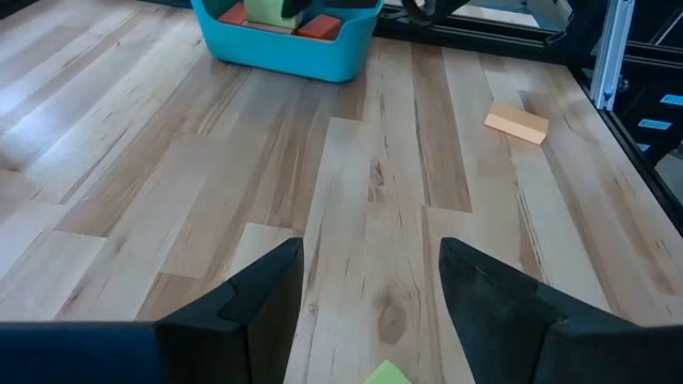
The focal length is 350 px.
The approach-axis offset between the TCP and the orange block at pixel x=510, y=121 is 10.5 inches.
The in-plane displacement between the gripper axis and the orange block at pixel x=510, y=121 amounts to 6.4 inches to the right and 0.2 inches up.
